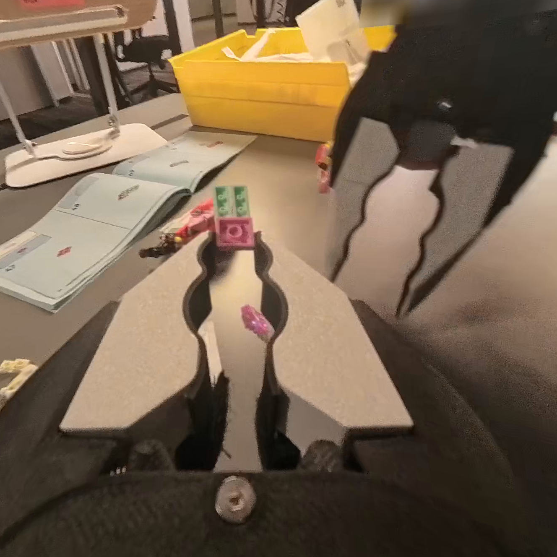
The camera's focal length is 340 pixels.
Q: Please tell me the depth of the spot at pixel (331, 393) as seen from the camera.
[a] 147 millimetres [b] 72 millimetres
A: [b]
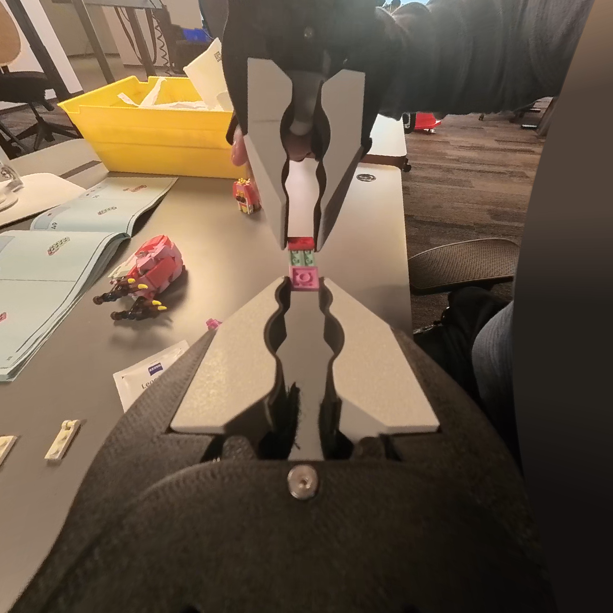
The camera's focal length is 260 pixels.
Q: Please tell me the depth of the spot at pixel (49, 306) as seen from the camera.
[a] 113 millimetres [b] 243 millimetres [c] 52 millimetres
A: [b]
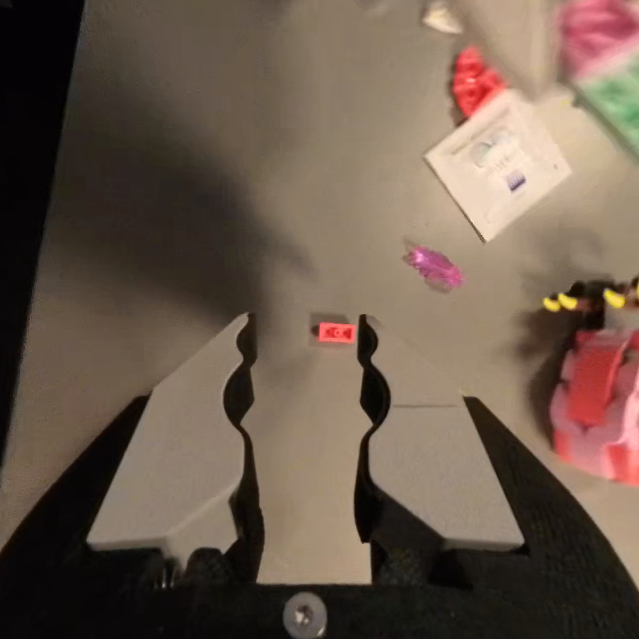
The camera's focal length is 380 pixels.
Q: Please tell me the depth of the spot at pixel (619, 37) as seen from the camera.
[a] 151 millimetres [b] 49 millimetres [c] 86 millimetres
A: [c]
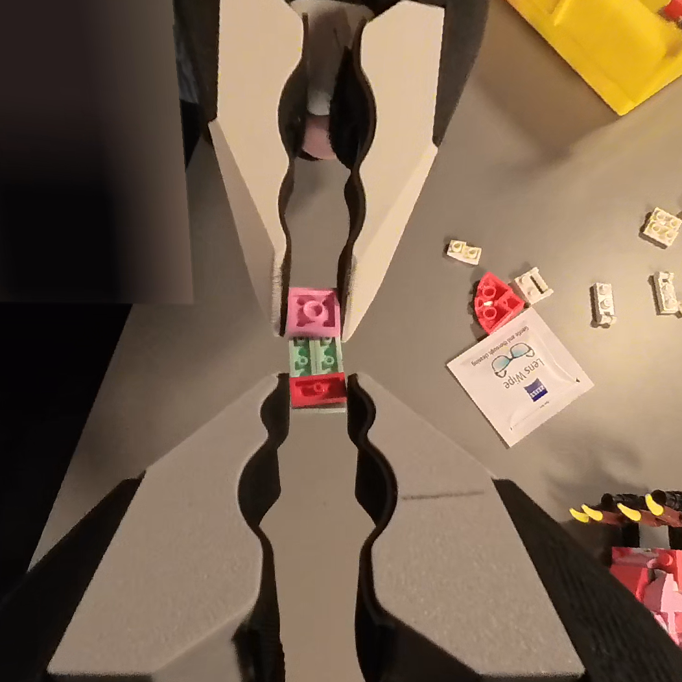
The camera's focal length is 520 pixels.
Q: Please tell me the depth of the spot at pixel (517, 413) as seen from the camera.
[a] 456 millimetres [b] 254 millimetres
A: [b]
